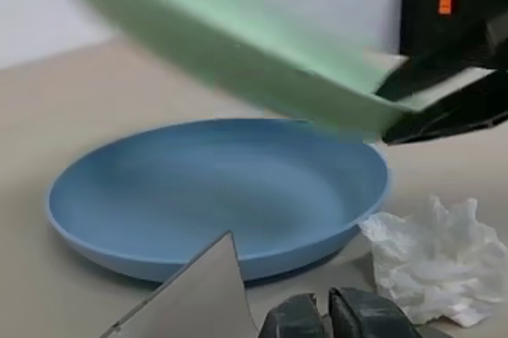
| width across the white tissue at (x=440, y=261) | 5.0 centimeters |
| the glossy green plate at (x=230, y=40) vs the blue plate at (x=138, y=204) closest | The glossy green plate |
